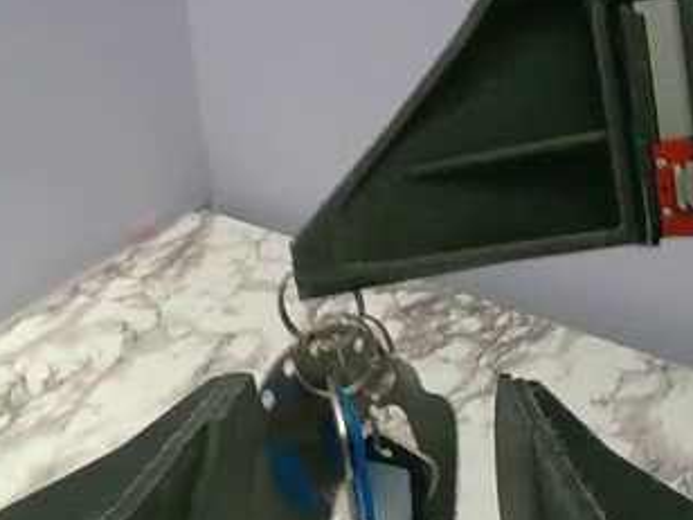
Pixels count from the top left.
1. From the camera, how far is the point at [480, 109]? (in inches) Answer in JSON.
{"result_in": 8.0}
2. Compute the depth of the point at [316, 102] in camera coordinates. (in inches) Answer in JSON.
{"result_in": 35.6}
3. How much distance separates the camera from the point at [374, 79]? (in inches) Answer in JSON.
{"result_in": 33.5}
